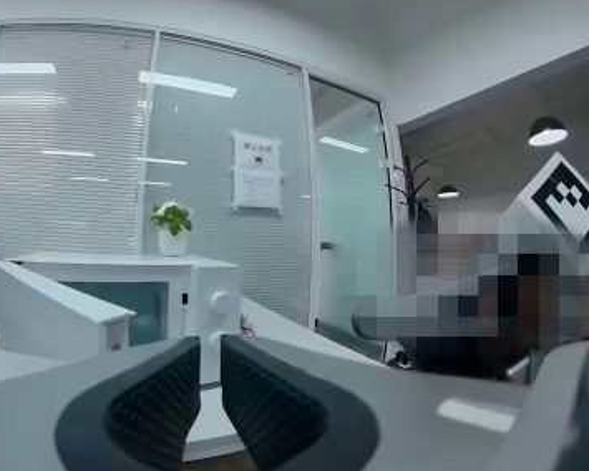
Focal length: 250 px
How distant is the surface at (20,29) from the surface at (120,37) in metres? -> 0.694
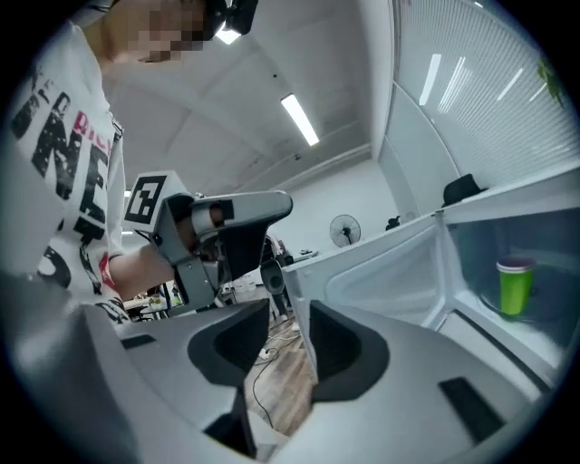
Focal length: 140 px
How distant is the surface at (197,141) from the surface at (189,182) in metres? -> 1.581
